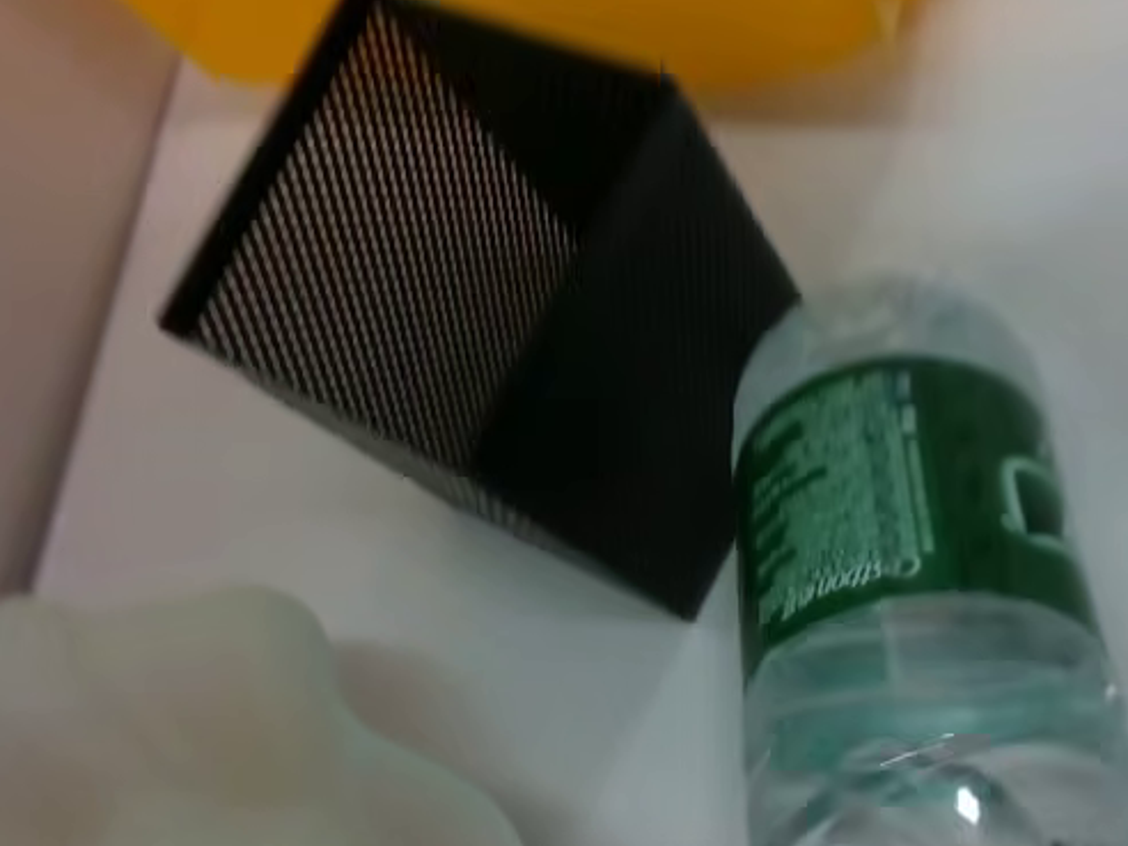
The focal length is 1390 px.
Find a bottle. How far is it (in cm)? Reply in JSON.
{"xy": [948, 826], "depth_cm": 18.4}
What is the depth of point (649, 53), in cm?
33.4
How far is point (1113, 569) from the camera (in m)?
0.280
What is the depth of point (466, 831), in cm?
26.4
